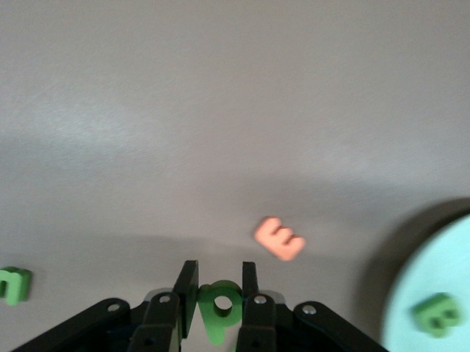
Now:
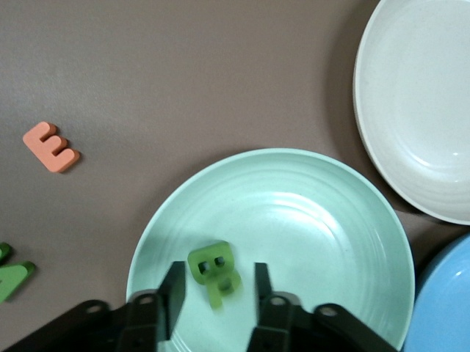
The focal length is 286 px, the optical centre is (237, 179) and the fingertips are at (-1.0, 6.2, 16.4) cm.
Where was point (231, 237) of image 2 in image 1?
[449, 288]
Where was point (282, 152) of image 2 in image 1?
out of view
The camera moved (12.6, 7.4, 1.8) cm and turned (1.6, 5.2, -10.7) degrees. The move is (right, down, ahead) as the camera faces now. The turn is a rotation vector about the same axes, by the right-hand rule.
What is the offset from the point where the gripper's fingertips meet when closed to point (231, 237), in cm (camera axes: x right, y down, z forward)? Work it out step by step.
In image 1: (449, 288)
Lens distortion: small
With the camera's turn undone = (449, 288) rotated by (-1.6, -5.2, 10.7) degrees = (391, 324)
Disparity in x = 391 - 231 = 160 px
Pixels from centre = 391 - 237 = 154 px
Depth = (focal length * move right - pixels from centre * move ahead) / disparity = (286 * 12.6 - 154 * 1.8) / 160 = (3603.6 - 277.2) / 160 = 3326.4 / 160 = 20.8 cm
Right of the camera = (x - centre x) * depth / focal length = (231 - 237) * 20.8 / 286 = -0.4 cm
Down from the camera = (y - centre y) * depth / focal length = (237 - 179) * 20.8 / 286 = 4.2 cm
From the fingertips = (right, down, depth) - fingertips = (-0.4, 4.2, 20.8) - (-1.0, 6.2, 16.4) = (0.6, -2.0, 4.4) cm
Is that point where the fingertips would close? no
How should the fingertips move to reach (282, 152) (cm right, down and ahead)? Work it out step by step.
In image 1: out of view, so can't triangulate
Estimated depth ~ 18.6 cm
Right of the camera = (x - centre x) * depth / focal length = (282 - 237) * 18.6 / 286 = 2.9 cm
Down from the camera = (y - centre y) * depth / focal length = (152 - 179) * 18.6 / 286 = -1.8 cm
From the fingertips = (right, down, depth) - fingertips = (2.9, -1.8, 18.6) - (-1.0, 6.2, 16.4) = (3.9, -8.0, 2.2) cm
Is that point where the fingertips would close? no
